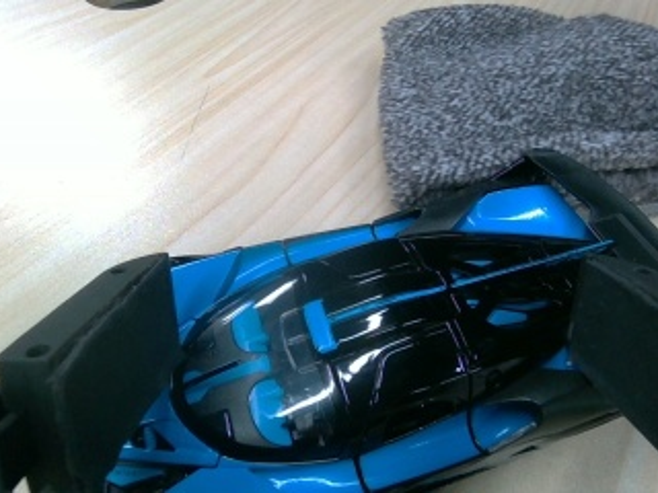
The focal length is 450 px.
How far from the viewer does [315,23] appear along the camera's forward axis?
0.229 meters

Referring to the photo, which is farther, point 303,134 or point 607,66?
point 303,134

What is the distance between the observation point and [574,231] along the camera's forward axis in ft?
0.380

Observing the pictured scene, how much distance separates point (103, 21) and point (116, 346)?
0.703ft

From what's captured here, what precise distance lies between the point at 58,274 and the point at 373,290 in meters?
0.099

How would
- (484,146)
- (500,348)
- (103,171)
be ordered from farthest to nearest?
(103,171) → (484,146) → (500,348)

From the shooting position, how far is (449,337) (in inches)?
3.56

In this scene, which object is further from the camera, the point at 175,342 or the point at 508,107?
the point at 508,107

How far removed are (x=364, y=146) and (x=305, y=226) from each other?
4.6cm

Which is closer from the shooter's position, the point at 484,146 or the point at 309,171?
the point at 484,146

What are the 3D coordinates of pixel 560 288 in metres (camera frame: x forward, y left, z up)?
(0.104, -0.054, -0.010)

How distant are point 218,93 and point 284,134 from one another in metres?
0.039

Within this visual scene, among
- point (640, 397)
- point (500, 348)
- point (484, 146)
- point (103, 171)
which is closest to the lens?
point (640, 397)

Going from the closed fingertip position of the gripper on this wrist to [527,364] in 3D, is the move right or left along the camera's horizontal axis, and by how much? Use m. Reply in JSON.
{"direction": "right", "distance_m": 0.032}

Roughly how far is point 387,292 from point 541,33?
0.412 ft

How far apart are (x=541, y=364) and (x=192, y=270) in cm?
8.1

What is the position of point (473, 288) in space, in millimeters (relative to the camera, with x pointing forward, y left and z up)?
(97, -32, -9)

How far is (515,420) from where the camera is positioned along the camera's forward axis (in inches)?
3.52

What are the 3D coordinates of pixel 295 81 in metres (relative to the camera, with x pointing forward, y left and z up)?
(0.198, 0.015, 0.073)

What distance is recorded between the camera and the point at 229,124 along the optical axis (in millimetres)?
178

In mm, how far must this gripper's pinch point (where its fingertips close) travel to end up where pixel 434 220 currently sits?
23

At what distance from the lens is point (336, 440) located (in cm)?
8.5

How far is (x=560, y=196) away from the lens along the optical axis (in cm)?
12.0

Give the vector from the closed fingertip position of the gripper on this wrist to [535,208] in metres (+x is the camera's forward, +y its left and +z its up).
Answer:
(0.006, -0.046, 0.018)

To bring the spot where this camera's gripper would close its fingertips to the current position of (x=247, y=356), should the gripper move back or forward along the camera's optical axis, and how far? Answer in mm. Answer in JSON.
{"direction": "back", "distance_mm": 18}

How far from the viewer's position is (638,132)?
0.140m

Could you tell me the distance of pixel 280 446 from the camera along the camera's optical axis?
8.6cm
